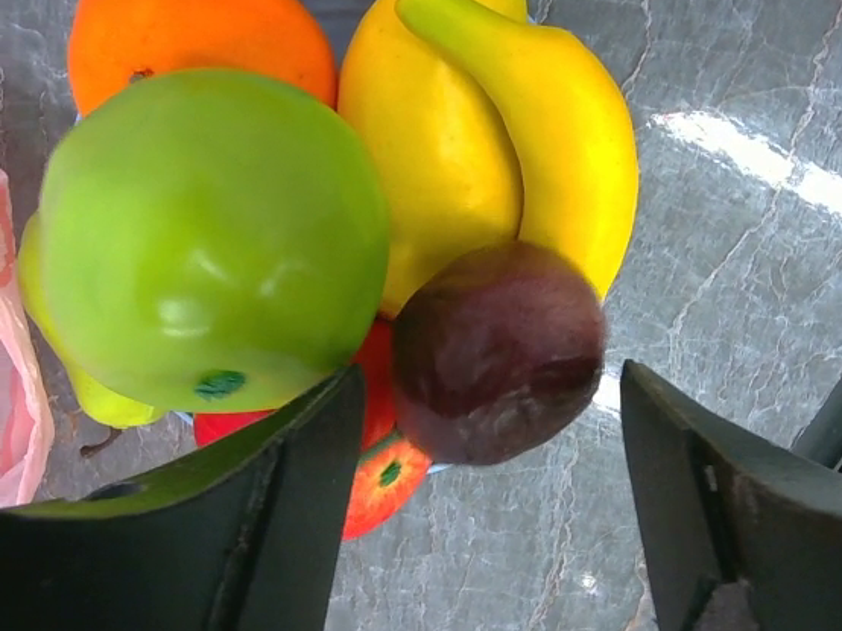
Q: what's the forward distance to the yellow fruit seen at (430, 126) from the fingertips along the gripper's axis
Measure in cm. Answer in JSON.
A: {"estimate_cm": 6.3}
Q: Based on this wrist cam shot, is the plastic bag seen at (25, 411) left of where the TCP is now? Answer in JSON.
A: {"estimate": true}
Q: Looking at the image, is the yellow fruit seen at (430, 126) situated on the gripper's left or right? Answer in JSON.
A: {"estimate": "left"}
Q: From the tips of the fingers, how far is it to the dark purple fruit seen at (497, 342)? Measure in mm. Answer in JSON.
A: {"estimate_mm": 13}
